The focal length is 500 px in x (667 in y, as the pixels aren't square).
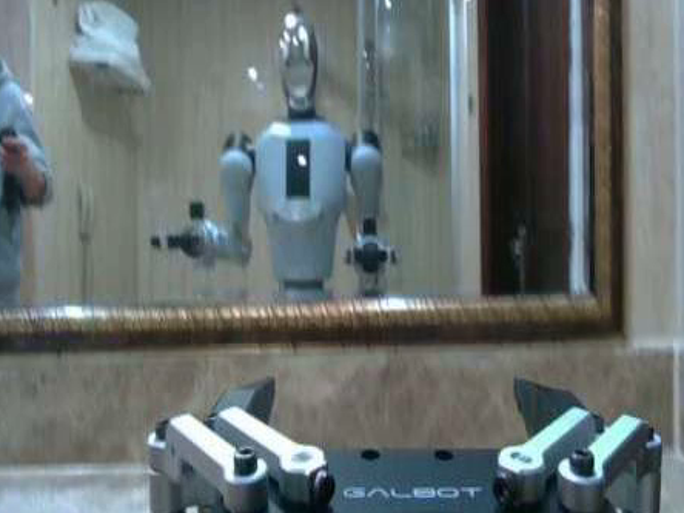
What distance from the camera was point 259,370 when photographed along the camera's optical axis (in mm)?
583

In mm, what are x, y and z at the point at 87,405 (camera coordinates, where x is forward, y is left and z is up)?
(606, 297, -131)

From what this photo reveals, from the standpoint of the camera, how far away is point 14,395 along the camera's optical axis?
616 millimetres

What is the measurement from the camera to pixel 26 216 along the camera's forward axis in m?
1.36

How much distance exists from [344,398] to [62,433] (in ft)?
1.10

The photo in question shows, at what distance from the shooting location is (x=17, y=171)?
1177mm

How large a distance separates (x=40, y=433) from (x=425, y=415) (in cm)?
45.1

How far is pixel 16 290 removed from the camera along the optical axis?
118.8 cm

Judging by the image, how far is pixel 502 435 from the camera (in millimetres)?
545

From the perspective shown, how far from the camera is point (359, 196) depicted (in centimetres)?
112.6

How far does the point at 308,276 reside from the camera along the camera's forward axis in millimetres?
1103

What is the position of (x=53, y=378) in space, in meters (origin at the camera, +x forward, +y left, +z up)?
(0.611, 0.339, -0.107)

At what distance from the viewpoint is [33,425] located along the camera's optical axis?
0.61 m

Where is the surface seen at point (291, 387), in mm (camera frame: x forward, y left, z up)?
(576, 55, -111)
